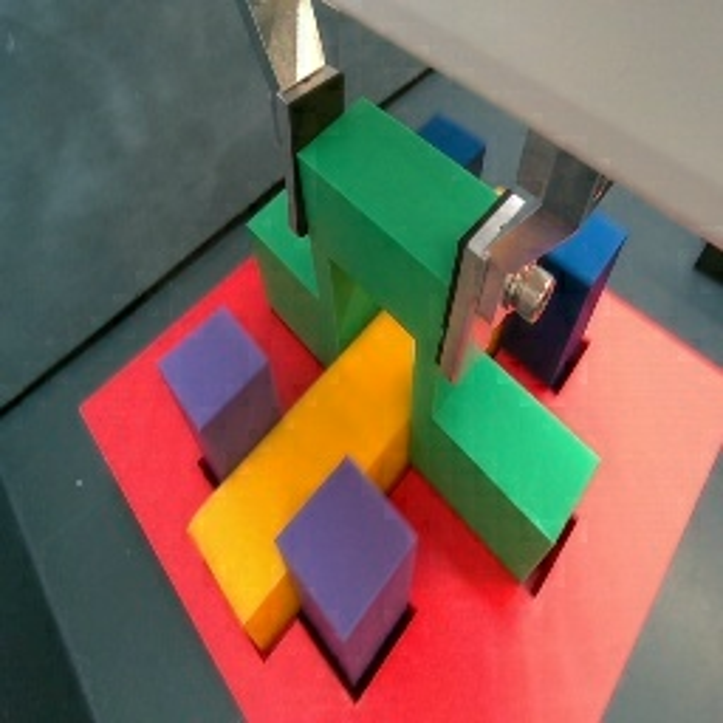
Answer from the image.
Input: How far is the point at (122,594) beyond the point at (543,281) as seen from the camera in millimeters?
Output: around 126 millimeters
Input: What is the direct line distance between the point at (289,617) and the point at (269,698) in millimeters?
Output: around 22 millimeters
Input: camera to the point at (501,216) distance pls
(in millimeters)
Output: around 106 millimeters
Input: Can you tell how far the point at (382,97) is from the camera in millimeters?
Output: around 419 millimeters
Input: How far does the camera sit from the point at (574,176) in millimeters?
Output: around 83 millimeters
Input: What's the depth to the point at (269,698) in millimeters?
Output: around 158 millimeters
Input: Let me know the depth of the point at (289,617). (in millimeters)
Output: around 173 millimeters
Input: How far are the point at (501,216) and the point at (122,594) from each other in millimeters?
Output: around 231 millimeters
